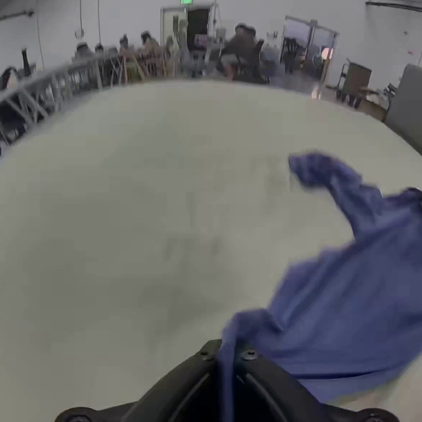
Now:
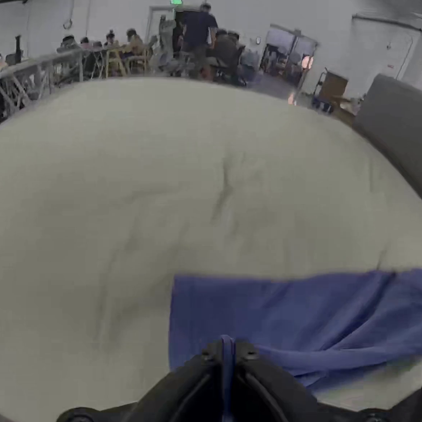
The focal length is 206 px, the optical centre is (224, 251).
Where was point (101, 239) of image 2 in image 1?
[129, 313]
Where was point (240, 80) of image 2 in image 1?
[262, 77]
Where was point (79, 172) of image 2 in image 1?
[95, 211]
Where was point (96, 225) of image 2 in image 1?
[121, 292]
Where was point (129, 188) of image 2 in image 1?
[157, 236]
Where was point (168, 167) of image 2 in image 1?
[203, 203]
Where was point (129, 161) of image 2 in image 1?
[154, 195]
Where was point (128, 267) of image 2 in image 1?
[167, 352]
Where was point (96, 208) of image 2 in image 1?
[119, 268]
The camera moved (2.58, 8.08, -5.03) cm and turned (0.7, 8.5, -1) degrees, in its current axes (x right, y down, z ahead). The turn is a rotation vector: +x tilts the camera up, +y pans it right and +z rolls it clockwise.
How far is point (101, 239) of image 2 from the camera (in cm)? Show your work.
Match in image 1: (129, 313)
Lens distortion: too large to triangulate
Depth by eye: about 22.9 cm
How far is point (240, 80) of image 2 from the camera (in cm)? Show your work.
Match in image 1: (262, 77)
Lens distortion: too large to triangulate
Depth by eye: about 343.4 cm
